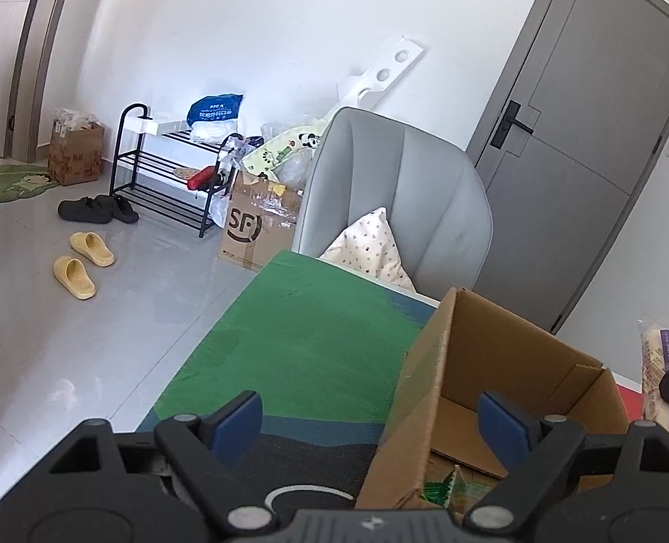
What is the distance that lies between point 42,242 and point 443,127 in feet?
5.998

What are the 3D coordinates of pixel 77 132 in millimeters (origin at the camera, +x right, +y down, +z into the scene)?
(-1397, -764, 1830)

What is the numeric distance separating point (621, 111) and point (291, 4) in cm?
159.5

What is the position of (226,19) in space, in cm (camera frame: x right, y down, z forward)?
(-54.7, -122.7, 169.1)

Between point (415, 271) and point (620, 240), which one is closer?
point (415, 271)

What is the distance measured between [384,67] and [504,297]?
1.244 m

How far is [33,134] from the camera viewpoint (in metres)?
1.914

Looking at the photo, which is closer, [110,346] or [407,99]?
[110,346]

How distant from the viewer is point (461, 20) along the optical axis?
149.7 centimetres

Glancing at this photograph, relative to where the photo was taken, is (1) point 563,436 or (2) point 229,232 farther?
(2) point 229,232

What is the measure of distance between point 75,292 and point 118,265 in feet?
0.931

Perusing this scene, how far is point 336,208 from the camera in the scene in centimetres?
77.6

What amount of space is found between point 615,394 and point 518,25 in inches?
69.83

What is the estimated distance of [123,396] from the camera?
1.062m

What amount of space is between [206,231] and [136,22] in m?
1.266

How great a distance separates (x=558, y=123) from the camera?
157.2 cm

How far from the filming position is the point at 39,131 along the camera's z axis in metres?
1.944

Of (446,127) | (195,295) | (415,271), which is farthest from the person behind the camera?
(446,127)

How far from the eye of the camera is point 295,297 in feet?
1.357

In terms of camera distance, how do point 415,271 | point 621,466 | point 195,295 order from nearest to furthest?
point 621,466 → point 415,271 → point 195,295

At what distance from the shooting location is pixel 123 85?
191.4 cm

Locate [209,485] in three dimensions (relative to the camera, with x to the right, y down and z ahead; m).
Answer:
(-0.024, 0.039, 0.066)

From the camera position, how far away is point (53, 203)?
1.741 meters
